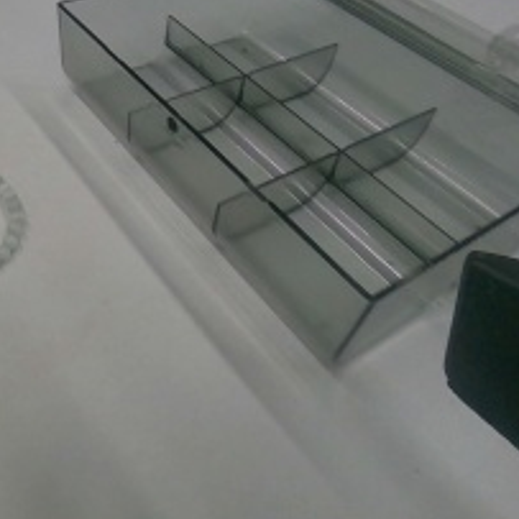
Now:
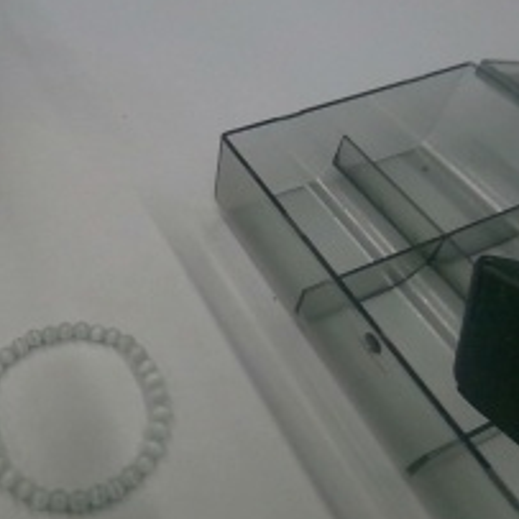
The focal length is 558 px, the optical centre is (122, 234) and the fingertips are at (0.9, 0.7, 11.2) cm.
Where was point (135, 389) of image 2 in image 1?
out of view
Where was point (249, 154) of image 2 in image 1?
[86, 20]
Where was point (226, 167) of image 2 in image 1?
[66, 31]
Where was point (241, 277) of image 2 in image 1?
[89, 130]
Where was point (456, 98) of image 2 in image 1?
out of view
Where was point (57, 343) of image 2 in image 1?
out of view
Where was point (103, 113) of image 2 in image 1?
out of view
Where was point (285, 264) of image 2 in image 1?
[116, 100]
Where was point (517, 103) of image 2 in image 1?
out of view
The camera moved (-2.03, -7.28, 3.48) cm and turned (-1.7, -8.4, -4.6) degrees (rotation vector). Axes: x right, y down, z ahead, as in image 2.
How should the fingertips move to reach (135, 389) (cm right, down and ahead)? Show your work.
Match in image 1: out of view, so can't triangulate
Estimated depth ~ 19.0 cm
Right of the camera = (x - centre x) * depth / focal length = (135 - 122) * 19.0 / 558 = 0.4 cm
Down from the camera = (y - centre y) * depth / focal length = (389 - 234) * 19.0 / 558 = 5.3 cm
Offset = (right, down, depth) - fingertips = (0.4, 5.3, 19.0) - (0.9, 0.7, 11.2) = (-0.5, 4.6, 7.8) cm
Would closing now pinch that exact spot? no
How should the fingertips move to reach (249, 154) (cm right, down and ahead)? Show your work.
Match in image 1: (86, 20)
Lens distortion: small
Corrected for the turn = (86, 20) rotated by (1.7, 8.4, 4.6) degrees = (186, 1)
Disparity in y = 1 - 154 = -153 px
Pixels from centre = 1 - 234 = -233 px
Depth = (focal length * move down - pixels from centre * move ahead) / disparity = (558 * (-7.28) - (-233) * 3.48) / (-153) = (-4062.24 - (-810.84)) / (-153) = -3251.4 / (-153) = 21.3 cm
Right of the camera = (x - centre x) * depth / focal length = (249 - 122) * 21.3 / 558 = 4.8 cm
Down from the camera = (y - centre y) * depth / focal length = (154 - 234) * 21.3 / 558 = -3.1 cm
Offset = (right, down, depth) - fingertips = (4.8, -3.1, 21.3) - (0.9, 0.7, 11.2) = (3.9, -3.8, 10.1) cm
Would closing now pinch that exact spot? no
